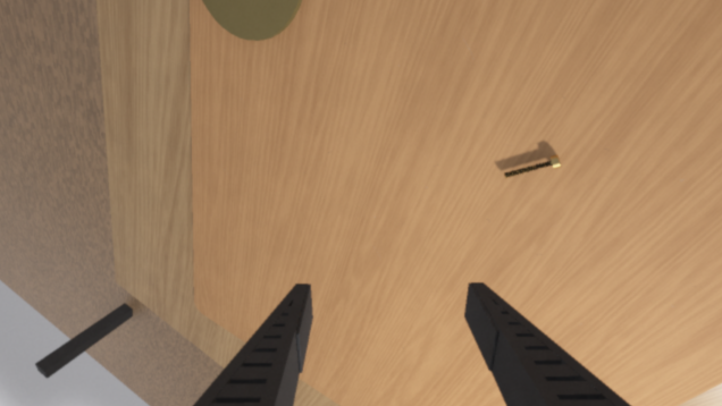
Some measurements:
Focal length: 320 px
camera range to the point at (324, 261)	11.6 in.
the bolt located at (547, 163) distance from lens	7.1 in.
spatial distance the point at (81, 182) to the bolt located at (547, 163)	99.8 in.
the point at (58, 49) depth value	58.2 in.
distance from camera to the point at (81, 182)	76.3 in.
